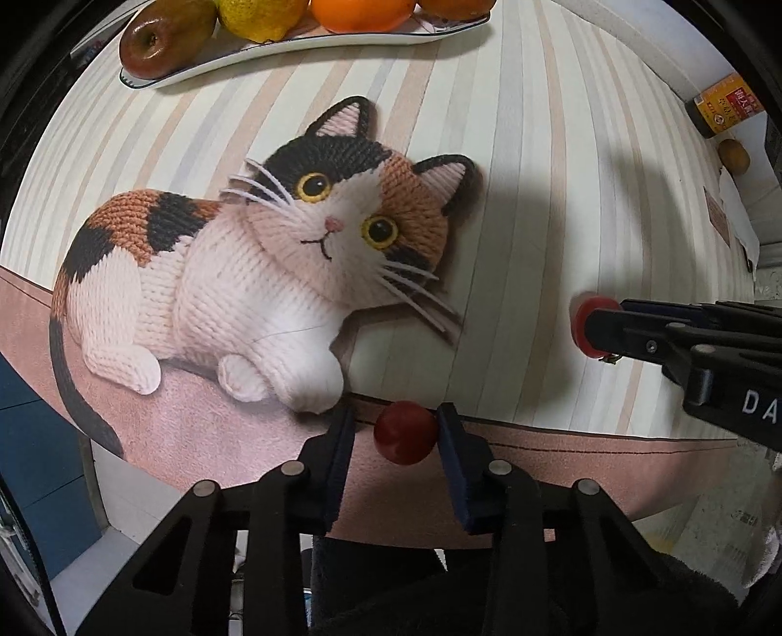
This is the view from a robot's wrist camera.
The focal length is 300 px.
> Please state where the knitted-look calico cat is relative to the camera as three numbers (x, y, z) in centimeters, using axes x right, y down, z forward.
(-6.4, -1.9, 12.1)
